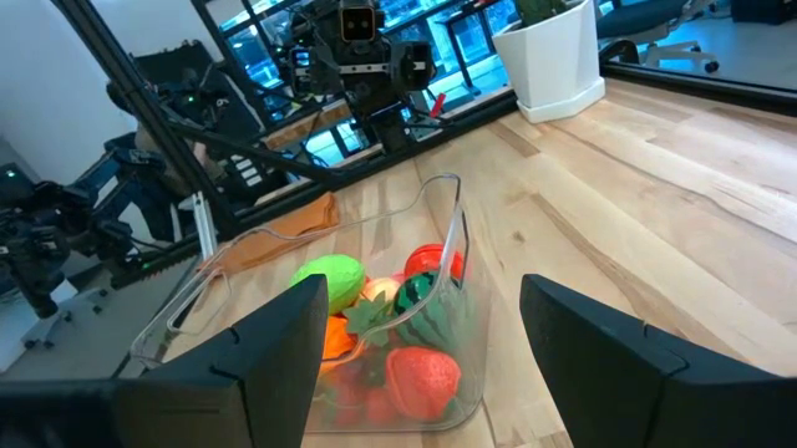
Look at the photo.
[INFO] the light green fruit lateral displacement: Left: 2.2 inches.
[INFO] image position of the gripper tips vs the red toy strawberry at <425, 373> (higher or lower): Higher.
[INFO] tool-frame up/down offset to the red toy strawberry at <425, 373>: Down: 4.8 inches.
